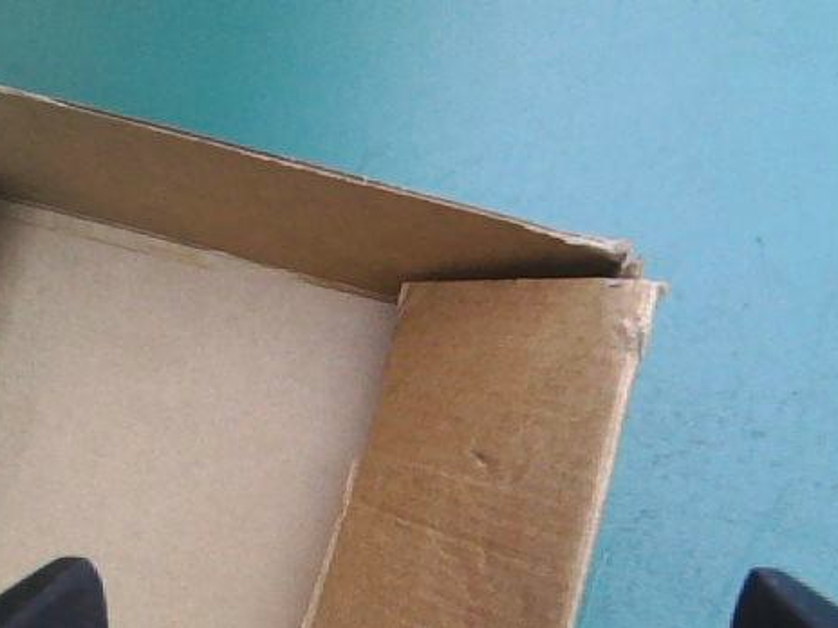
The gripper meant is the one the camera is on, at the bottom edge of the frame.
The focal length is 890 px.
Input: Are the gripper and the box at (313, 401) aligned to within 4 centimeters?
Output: no
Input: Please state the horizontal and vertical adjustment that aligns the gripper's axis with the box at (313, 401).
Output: left: 3.7 centimeters; down: 4.6 centimeters
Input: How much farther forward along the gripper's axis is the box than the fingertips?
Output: 20.0 centimeters
